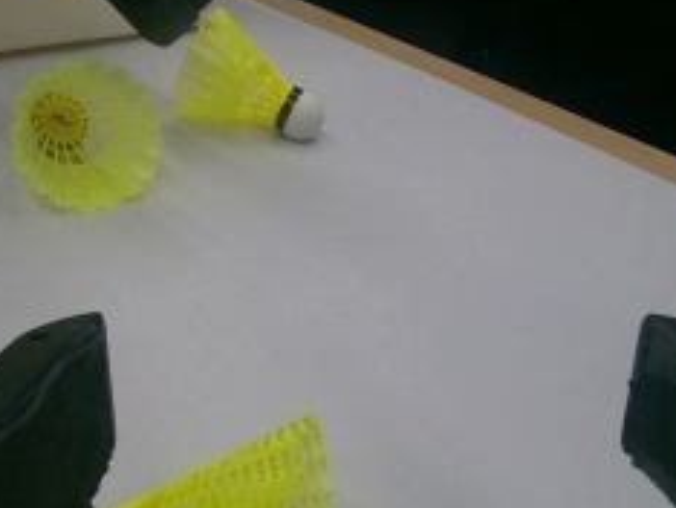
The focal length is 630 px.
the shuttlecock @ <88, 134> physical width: 6.3 cm
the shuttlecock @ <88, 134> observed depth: 28.5 cm
